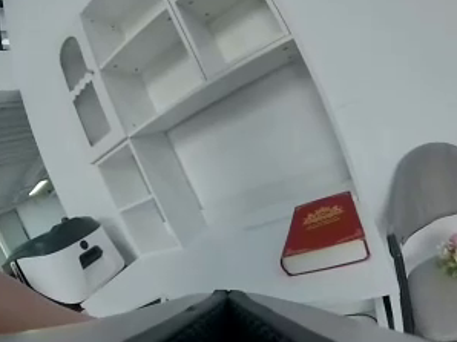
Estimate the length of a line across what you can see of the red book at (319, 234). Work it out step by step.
Real size ≈ 17.2 cm
Opposite edges: (283, 244), (361, 224)
Size in pixels = √((361 − 283)² + (244 − 224)²) = 81 px
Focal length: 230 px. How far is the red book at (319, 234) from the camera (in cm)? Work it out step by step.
Distance from the camera = focal length × real size / size in pixels = 230 × 17.2 / 81 = 48.8 cm
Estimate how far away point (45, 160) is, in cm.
162.7
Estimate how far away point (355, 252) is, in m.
0.394
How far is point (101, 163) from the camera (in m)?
0.999
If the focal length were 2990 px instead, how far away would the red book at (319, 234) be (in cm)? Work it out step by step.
Distance from the camera = focal length × real size / size in pixels = 2990 × 17.2 / 81 = 634.9 cm
